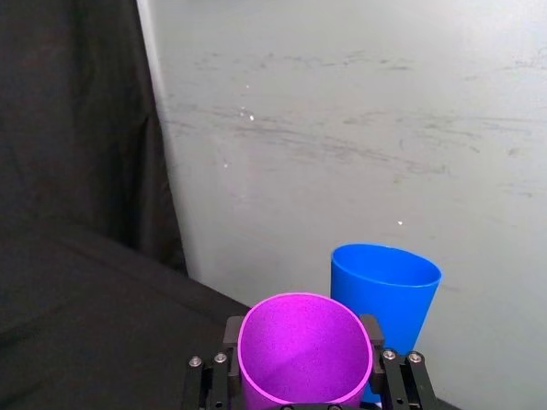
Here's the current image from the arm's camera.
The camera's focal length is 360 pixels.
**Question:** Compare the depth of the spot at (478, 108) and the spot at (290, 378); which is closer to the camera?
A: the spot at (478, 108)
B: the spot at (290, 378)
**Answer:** B

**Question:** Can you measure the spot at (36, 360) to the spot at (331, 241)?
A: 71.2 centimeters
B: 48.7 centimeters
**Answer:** B

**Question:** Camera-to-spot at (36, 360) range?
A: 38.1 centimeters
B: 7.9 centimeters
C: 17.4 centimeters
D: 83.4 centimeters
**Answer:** A

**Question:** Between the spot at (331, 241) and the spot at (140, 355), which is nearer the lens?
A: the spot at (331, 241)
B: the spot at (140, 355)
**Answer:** B

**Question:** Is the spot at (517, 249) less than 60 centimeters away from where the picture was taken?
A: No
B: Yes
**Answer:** B

